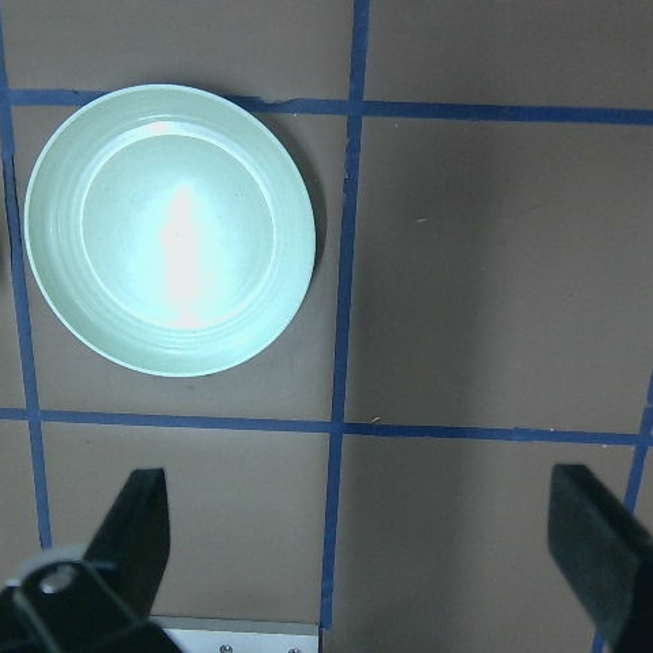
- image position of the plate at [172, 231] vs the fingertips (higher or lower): Higher.
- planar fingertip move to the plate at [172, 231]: Left 116 mm; up 42 mm.
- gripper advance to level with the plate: 299 mm.
